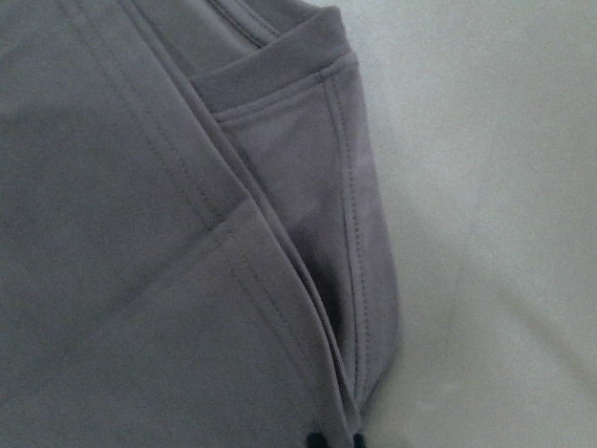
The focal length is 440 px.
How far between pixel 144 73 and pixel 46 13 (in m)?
0.05

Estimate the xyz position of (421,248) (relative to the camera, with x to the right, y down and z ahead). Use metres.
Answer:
(0.045, 0.009, 0.160)

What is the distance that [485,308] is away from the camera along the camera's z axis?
157 mm

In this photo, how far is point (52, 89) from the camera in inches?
6.85

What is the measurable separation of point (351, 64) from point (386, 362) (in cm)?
11.0

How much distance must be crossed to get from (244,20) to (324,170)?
6.6cm

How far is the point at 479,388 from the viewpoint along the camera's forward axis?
15.5 centimetres

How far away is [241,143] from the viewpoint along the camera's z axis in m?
0.17

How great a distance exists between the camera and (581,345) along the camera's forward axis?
0.505ft

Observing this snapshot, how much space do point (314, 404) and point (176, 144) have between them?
10.8 cm

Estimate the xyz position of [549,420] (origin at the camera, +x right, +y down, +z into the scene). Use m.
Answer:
(0.087, 0.068, 0.153)

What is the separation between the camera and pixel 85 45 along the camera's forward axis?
17.4 cm

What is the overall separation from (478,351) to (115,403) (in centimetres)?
13.3

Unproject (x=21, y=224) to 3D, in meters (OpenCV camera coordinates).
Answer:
(-0.108, 0.000, 0.172)

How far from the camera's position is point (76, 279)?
0.17 meters

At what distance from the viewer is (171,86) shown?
6.71 inches

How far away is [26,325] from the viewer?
0.17 meters

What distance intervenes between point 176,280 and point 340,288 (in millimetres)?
61
